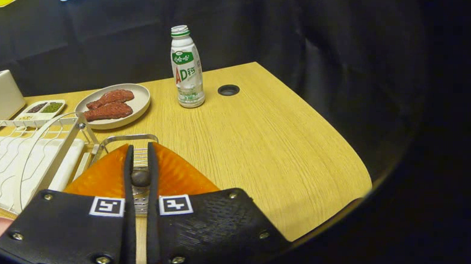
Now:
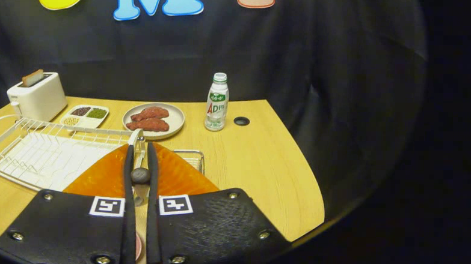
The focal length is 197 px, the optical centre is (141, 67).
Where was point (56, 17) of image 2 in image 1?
[6, 13]
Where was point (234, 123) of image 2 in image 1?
[218, 94]
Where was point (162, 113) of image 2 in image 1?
[125, 95]
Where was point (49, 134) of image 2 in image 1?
[0, 135]
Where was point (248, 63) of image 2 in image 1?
[220, 21]
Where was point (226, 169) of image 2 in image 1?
[216, 151]
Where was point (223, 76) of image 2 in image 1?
[182, 27]
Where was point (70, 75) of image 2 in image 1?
[27, 72]
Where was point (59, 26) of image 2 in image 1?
[9, 22]
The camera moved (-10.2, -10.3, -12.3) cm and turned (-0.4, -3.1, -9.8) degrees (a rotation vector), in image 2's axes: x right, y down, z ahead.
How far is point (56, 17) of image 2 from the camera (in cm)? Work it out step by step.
In image 1: (6, 13)
Lens distortion: too large to triangulate
Estimated depth ≈ 82.7 cm
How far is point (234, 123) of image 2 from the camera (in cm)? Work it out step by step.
In image 1: (218, 94)
Lens distortion: too large to triangulate
Estimated depth ≈ 57.8 cm
